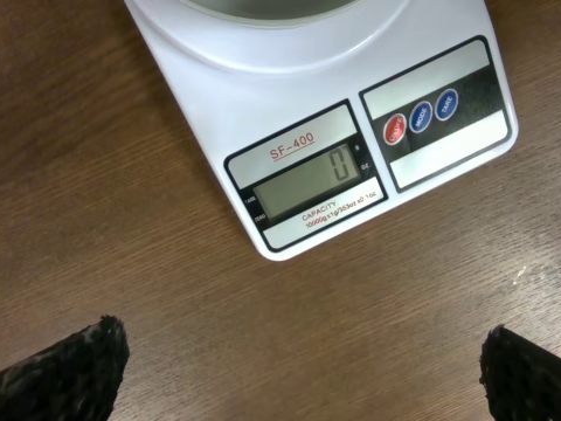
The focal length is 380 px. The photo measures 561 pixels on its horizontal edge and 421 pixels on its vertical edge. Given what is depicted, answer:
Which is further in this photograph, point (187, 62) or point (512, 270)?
point (512, 270)

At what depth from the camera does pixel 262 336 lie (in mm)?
223

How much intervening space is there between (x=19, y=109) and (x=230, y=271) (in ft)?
0.447

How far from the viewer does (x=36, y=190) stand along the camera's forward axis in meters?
0.209

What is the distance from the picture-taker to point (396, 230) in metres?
0.213

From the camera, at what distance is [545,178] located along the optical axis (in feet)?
0.685

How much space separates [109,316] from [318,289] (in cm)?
11.9

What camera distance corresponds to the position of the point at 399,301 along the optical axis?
0.220 meters

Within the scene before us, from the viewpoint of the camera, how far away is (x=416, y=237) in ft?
0.702

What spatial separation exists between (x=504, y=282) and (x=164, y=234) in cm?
20.1

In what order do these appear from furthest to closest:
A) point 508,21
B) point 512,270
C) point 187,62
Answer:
point 512,270, point 508,21, point 187,62

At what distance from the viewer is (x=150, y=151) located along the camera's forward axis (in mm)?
206

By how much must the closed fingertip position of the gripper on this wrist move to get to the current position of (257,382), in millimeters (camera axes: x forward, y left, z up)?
(133, 20, -69)

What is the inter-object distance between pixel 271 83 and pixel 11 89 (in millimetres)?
134

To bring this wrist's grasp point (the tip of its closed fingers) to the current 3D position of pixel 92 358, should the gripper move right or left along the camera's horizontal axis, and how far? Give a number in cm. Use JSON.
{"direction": "left", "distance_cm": 5.0}

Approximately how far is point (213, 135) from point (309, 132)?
4.5cm

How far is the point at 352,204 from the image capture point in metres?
0.194

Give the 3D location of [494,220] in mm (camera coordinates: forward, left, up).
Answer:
(213, -126, -6)

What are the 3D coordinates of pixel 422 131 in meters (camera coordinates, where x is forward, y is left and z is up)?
(0.186, -0.072, 0.040)

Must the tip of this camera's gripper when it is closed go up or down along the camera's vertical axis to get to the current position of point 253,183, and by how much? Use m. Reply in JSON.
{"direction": "up", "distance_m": 0.047}

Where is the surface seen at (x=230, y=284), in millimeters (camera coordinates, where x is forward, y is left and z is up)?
(218, 28, -42)

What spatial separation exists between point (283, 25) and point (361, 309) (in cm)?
15.6

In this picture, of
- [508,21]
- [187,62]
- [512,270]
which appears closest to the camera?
[187,62]

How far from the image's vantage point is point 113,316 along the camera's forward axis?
221mm

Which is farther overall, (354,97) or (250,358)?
(250,358)

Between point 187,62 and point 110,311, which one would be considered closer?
point 187,62

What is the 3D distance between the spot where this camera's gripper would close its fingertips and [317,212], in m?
0.106
